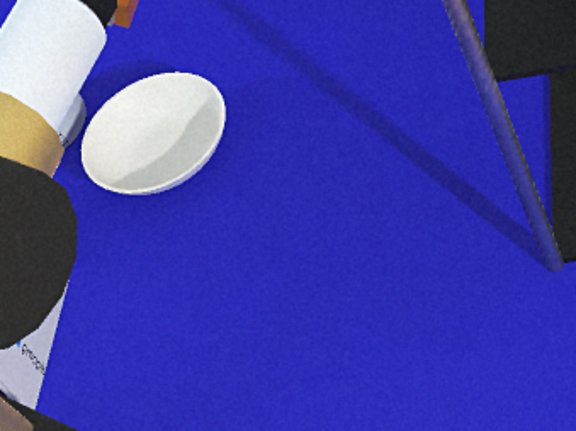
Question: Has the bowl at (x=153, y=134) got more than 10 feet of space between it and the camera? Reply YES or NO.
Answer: NO

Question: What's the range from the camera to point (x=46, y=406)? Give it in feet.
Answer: 4

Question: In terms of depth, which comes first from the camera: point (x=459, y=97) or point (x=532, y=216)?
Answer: point (x=532, y=216)

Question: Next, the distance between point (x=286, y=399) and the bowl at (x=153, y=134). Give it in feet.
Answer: 1

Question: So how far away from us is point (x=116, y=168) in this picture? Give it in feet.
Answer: 4

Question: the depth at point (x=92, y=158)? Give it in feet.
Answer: 4

